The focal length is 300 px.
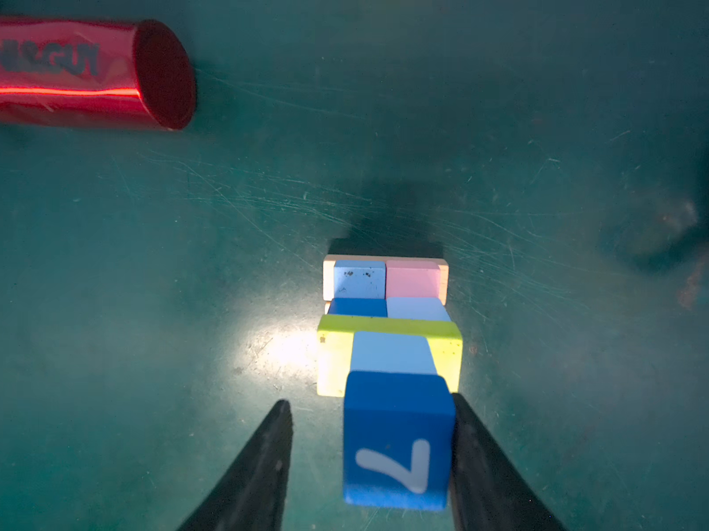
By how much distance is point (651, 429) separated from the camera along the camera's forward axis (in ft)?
0.694

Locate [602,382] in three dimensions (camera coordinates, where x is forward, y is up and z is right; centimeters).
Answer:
(20.4, -7.4, 16.8)

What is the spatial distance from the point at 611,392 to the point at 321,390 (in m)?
0.205

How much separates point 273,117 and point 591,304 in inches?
8.95

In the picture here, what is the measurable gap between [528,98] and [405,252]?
0.107 m

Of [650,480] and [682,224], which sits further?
[650,480]

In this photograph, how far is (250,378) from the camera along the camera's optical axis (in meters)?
0.223

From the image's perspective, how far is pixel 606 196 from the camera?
0.564 feet

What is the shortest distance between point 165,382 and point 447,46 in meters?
0.281

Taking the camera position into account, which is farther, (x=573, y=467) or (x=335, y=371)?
(x=573, y=467)

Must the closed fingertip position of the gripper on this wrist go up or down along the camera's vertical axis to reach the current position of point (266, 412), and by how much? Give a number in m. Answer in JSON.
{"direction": "down", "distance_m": 0.057}

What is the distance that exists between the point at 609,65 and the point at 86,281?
0.348m

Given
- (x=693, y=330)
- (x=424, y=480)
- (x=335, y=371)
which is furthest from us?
(x=693, y=330)

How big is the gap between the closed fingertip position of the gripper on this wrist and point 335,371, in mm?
33

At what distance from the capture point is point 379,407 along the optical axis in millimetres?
81

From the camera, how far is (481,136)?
0.168 meters

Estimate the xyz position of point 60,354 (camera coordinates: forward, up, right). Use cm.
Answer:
(22.8, -6.0, -21.5)

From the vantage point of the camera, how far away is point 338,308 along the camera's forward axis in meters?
0.154

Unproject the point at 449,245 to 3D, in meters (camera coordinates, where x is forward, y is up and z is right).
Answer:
(0.186, 0.013, 0.060)

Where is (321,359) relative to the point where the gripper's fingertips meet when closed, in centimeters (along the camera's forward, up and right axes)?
(3.1, 0.7, -1.4)

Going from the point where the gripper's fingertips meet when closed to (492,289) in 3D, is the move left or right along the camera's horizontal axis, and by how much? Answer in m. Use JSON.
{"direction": "right", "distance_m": 0.088}

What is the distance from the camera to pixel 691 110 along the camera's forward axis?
157 mm

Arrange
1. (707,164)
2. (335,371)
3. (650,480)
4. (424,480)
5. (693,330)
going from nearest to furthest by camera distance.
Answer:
(424,480)
(335,371)
(707,164)
(693,330)
(650,480)

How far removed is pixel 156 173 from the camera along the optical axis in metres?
0.187

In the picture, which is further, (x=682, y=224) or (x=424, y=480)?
(x=682, y=224)

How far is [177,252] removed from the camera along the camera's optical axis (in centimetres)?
20.0

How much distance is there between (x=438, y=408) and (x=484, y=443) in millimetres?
14
